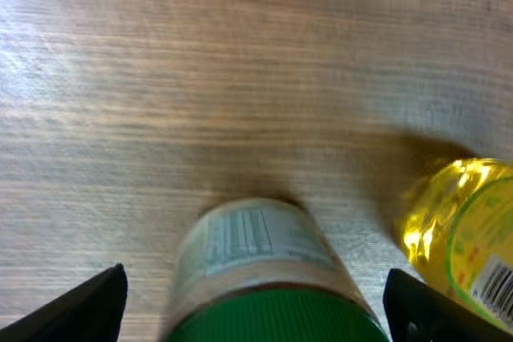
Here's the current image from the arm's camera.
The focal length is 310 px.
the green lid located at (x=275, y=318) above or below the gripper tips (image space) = below
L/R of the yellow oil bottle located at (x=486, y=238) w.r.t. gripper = right
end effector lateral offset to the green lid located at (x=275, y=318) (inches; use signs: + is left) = -0.2
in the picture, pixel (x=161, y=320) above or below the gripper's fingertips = below
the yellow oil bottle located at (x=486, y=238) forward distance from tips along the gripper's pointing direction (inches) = 0.5
